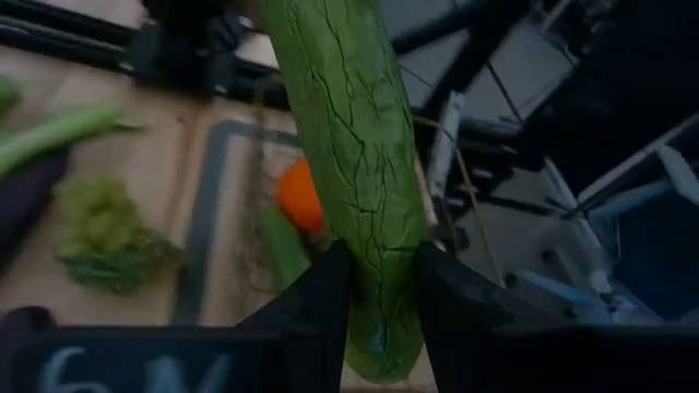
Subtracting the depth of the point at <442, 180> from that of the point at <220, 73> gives -71 mm.
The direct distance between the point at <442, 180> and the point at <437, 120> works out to 96 mm.
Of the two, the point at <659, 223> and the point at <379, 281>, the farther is the point at <659, 223>.
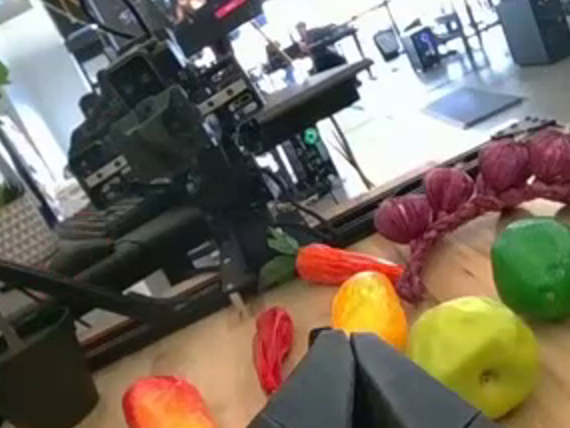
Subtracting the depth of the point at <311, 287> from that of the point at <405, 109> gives 4532 mm.
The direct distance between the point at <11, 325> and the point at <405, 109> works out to 4805 mm.
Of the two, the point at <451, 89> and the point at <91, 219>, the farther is the point at <451, 89>.
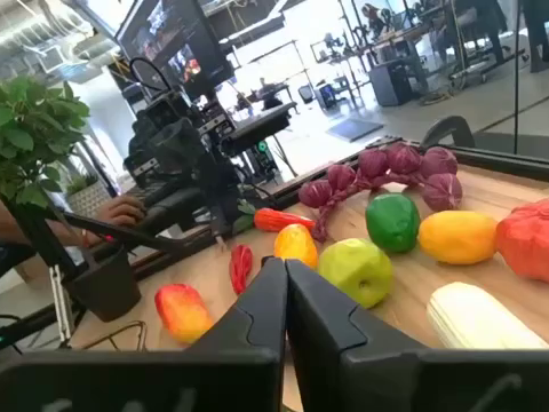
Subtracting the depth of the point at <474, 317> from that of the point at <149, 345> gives 240 mm.
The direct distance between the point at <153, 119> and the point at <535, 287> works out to 533 mm.
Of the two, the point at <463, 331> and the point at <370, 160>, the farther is the point at <370, 160>.
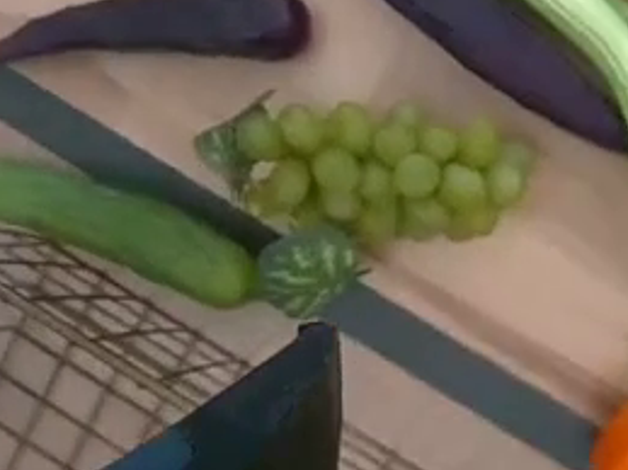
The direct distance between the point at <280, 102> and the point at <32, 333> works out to 179 mm.
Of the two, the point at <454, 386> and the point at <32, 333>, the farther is the point at <32, 333>.
